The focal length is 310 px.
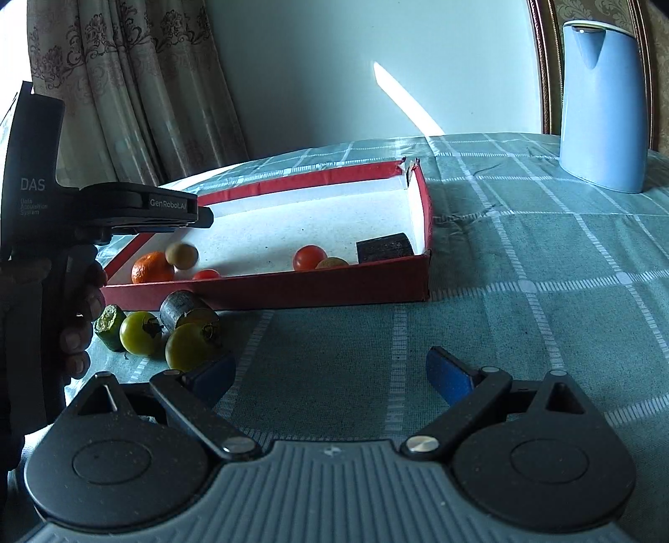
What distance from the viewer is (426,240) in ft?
0.621

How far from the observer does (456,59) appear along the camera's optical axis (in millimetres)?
763

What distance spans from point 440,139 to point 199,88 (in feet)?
3.439

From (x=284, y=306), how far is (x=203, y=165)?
1199 mm

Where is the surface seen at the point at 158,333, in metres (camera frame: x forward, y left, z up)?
(0.202, 0.126, -0.041)

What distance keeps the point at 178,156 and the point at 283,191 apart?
87.7 centimetres

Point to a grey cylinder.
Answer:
(178, 307)

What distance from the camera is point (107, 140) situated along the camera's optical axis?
760 millimetres

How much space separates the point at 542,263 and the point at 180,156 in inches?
45.59

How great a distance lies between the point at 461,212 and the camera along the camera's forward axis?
27.7cm

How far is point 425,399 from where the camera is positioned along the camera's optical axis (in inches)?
5.47

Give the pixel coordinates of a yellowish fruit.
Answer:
[331,263]

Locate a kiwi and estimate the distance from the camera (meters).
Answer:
(181, 256), 0.267 meters

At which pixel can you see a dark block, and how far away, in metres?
(385, 247), 0.193 metres

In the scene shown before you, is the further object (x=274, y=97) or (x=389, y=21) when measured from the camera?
(x=274, y=97)

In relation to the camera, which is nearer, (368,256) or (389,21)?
(368,256)

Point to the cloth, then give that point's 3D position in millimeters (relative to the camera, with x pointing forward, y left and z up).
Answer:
(523, 267), at (198, -140, 7)

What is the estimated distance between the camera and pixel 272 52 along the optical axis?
0.995m

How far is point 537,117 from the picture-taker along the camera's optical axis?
74.2cm

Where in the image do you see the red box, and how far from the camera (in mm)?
(268, 288), 203 mm

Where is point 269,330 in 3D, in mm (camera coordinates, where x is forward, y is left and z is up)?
(202, 41, -35)

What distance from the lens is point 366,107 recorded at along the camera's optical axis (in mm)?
1016

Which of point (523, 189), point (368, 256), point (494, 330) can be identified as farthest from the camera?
point (523, 189)
